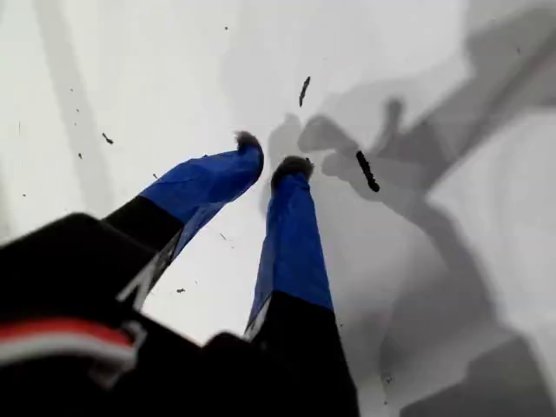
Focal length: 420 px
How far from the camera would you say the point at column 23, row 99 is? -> Approximately 32.3 centimeters
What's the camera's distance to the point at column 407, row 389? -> Approximately 18.1 centimeters
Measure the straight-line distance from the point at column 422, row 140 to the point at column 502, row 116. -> Approximately 2.6 centimeters
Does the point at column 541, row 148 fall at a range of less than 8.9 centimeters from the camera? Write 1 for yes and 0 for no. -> 0
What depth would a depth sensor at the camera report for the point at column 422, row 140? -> Approximately 15.4 centimeters
